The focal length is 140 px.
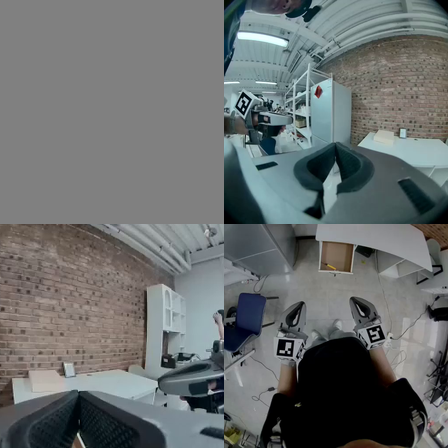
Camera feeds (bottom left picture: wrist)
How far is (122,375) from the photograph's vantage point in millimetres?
1500

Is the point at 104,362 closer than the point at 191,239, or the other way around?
the point at 104,362

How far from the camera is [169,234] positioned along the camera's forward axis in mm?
2066

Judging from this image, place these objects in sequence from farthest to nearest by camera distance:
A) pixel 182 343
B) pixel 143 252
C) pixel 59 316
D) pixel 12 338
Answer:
pixel 182 343 → pixel 143 252 → pixel 59 316 → pixel 12 338

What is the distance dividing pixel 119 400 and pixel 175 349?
2626 mm

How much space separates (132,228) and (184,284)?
1.848m

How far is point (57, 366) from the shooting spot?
119.6 centimetres

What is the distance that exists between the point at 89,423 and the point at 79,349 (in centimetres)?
130.5

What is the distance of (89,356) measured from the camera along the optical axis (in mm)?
1446

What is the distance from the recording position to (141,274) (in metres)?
2.072

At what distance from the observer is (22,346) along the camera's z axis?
37.84 inches

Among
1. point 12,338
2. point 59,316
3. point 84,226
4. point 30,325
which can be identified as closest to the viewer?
point 12,338

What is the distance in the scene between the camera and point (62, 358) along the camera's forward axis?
1.233m

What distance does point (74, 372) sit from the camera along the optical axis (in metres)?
1.248

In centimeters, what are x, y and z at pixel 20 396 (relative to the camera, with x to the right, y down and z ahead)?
(-53.5, 39.0, 67.9)

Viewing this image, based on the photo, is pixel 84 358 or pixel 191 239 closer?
pixel 84 358

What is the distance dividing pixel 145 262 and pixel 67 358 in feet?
6.567

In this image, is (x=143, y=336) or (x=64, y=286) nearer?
(x=64, y=286)

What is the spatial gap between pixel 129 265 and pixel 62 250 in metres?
1.058

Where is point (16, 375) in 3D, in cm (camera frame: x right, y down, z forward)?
(-76.6, 34.5, 93.6)

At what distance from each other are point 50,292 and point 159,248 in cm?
191.9

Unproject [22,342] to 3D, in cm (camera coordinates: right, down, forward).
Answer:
(-71.9, 6.3, 96.5)

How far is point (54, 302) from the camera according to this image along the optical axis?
3.757 ft
